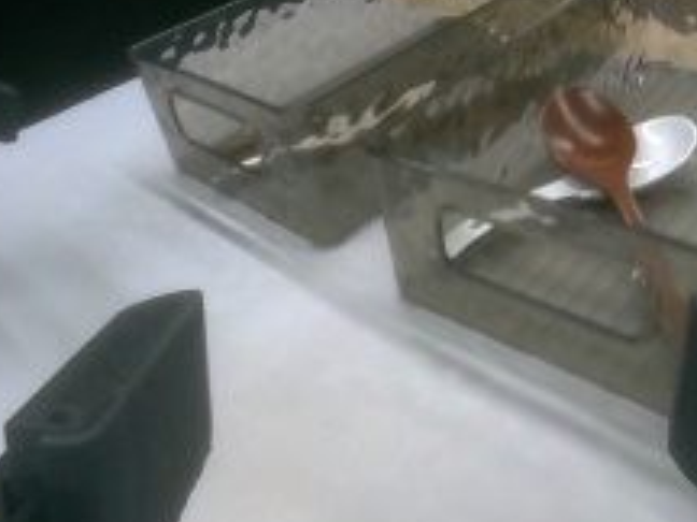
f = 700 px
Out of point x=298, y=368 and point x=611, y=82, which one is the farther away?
Between point x=611, y=82 and point x=298, y=368, the one that lies farther from the camera is point x=611, y=82.
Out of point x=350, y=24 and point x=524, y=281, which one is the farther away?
Between point x=524, y=281 and point x=350, y=24, the one that lies farther from the camera is point x=350, y=24.
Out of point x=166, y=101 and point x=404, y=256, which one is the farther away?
Between point x=404, y=256 and point x=166, y=101, the one that lies farther from the camera is point x=166, y=101.
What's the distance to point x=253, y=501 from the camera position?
The range from the camera to point x=253, y=501 is 243 millimeters.
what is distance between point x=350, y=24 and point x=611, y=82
Between point x=350, y=24 and point x=611, y=82, the distance is 187 millimeters.
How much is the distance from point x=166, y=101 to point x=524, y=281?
From point x=166, y=101 to point x=524, y=281 it is 219 millimeters.
